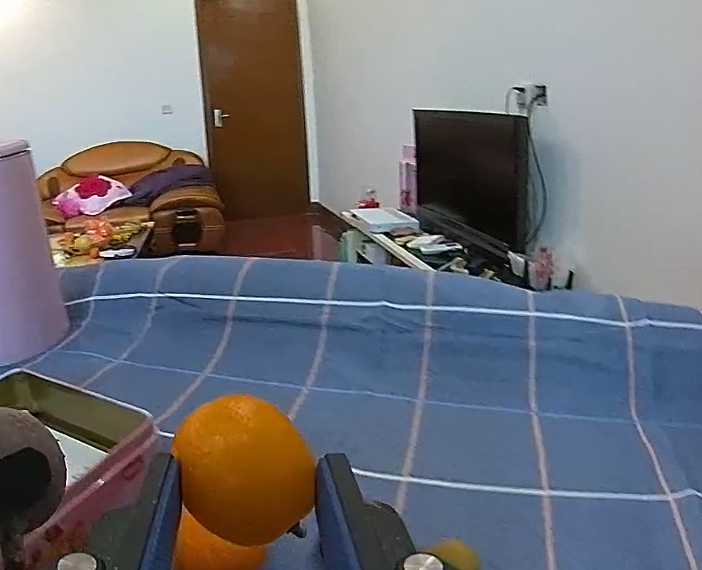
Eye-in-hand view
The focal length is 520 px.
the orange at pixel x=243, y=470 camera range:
0.11 metres.
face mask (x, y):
Not in the image.
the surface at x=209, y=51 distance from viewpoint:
3.93 metres.
